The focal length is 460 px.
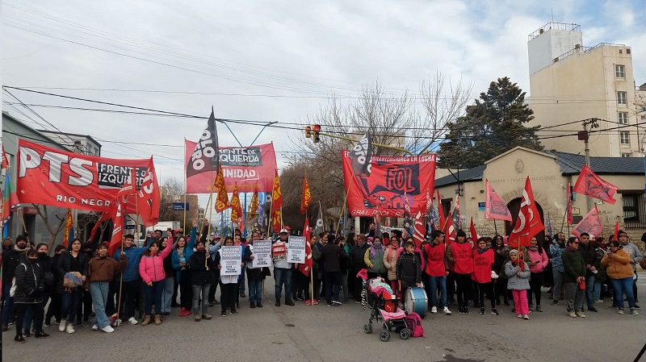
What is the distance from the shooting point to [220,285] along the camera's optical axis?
35.4ft

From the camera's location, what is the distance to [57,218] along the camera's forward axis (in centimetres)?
2322

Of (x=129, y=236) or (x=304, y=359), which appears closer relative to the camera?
(x=304, y=359)

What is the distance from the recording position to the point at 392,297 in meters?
8.24

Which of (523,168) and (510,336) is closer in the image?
(510,336)

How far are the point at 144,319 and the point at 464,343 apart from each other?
6.34m

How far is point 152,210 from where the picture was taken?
36.4 ft

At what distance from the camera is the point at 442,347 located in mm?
7629

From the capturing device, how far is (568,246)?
10.7 m

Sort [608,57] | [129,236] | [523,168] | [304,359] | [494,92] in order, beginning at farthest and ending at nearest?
[494,92]
[608,57]
[523,168]
[129,236]
[304,359]

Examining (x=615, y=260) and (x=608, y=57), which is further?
(x=608, y=57)

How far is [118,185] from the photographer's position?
1166cm

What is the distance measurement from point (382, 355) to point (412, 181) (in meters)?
7.12

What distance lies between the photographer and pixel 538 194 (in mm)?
24922

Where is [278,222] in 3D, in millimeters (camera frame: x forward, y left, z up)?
(13539, 1328, -1244)

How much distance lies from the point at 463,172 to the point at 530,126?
25484 mm

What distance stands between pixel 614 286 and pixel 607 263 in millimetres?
549

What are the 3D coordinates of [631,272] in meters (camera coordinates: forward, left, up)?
(10.37, -6.99, -2.09)

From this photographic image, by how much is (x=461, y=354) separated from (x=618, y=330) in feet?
12.5

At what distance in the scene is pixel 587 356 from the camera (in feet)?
23.1

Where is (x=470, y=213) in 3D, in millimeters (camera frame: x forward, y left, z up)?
(26781, -8637, -1893)

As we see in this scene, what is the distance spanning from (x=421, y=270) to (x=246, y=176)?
7083 millimetres

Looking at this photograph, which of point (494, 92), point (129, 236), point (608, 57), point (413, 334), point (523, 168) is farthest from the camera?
point (494, 92)
